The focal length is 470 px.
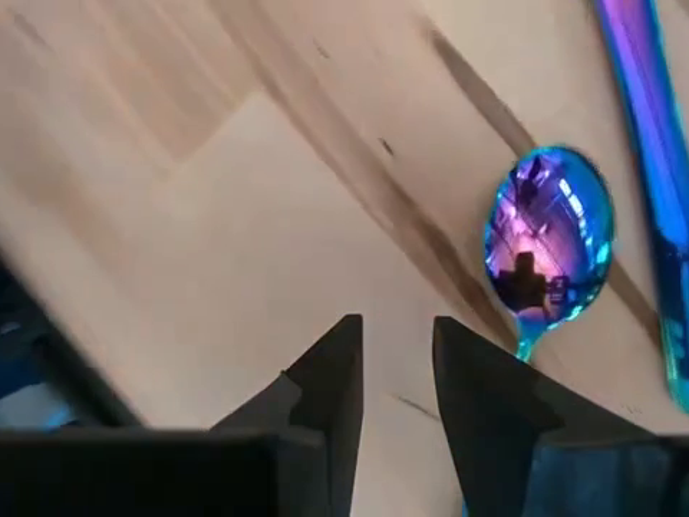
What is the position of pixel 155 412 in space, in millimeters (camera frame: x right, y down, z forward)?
(-58, 48, 145)

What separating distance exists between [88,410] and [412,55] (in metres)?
0.14

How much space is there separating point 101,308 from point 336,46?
103 mm

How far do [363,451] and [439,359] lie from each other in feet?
0.17

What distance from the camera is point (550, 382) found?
0.07 m

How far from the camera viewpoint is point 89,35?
5.21 inches

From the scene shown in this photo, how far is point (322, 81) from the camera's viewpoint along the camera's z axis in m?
0.12

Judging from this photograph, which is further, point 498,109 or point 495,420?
point 498,109

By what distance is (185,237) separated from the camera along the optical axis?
0.14 meters

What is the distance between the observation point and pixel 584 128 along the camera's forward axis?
11.1 cm

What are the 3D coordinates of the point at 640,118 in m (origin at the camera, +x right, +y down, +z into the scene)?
(0.070, -0.033, 0.107)

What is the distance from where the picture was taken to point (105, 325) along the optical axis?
5.69 inches

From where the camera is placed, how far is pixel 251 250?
13.2cm

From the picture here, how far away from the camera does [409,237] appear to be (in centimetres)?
12.3

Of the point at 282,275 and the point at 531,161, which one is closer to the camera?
the point at 531,161

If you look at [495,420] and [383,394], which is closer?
[495,420]

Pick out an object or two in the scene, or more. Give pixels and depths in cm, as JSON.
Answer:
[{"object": "spoon", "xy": [546, 257], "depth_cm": 11.0}, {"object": "knife", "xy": [675, 216], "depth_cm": 10.9}]

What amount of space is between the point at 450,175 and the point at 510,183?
0.01m
